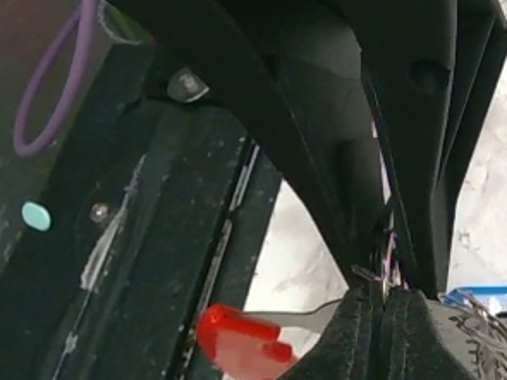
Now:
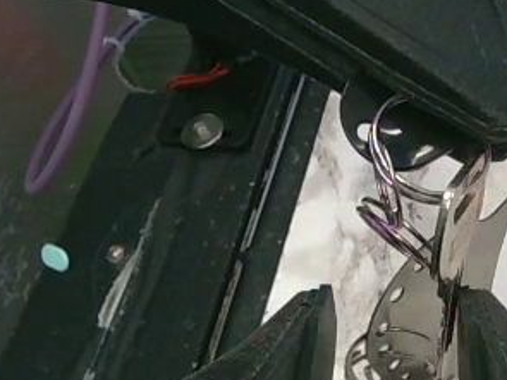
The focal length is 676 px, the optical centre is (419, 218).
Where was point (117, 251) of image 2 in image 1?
[101, 210]
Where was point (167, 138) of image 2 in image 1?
[153, 92]
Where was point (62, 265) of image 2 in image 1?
[44, 224]
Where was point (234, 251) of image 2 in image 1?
[223, 210]
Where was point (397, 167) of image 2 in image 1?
moved
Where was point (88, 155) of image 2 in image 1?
[71, 110]
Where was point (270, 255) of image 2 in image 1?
[261, 214]
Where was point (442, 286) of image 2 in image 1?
moved
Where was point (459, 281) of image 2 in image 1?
moved
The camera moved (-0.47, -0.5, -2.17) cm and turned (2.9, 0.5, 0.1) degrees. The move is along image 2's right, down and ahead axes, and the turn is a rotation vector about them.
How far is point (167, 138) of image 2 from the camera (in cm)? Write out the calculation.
Match in image 1: (153, 92)
Lens distortion: small
Corrected for the turn = (153, 92) rotated by (-2.9, -0.5, -0.1) degrees = (148, 127)
Shift in x = 148 - 167 = -19 px
Pixels from centre = 148 - 419 = -271 px
Depth = (focal length · move right - pixels from centre · move ahead) / shift = (676 · (-0.47) - (-271) · (-2.17)) / (-19) = (-317.72 - 588.07) / (-19) = -905.79 / (-19) = 47.7 cm
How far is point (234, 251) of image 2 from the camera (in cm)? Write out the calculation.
Match in image 1: (223, 210)
Lens distortion: small
Corrected for the turn = (223, 210) rotated by (-2.9, -0.5, -0.1) degrees = (216, 245)
Shift in x = 216 - 234 = -18 px
Pixels from centre = 216 - 419 = -203 px
Depth = (focal length · move right - pixels from centre · move ahead) / shift = (676 · (-0.47) - (-203) · (-2.17)) / (-18) = (-317.72 - 440.51) / (-18) = -758.23 / (-18) = 42.1 cm
